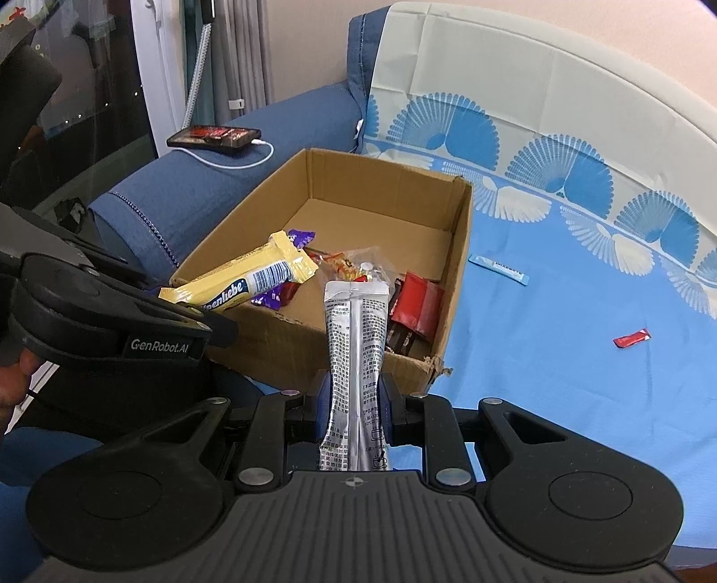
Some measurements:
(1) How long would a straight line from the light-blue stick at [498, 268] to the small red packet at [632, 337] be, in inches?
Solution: ~11.2in.
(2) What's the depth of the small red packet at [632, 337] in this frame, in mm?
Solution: ~431mm.
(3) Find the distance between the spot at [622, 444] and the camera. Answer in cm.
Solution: ~31.5cm.
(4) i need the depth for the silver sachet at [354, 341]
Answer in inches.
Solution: ~6.4in.
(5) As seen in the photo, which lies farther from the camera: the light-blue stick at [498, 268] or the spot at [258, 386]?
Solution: The light-blue stick at [498, 268].
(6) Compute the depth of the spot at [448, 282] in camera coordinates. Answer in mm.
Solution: ~403mm.
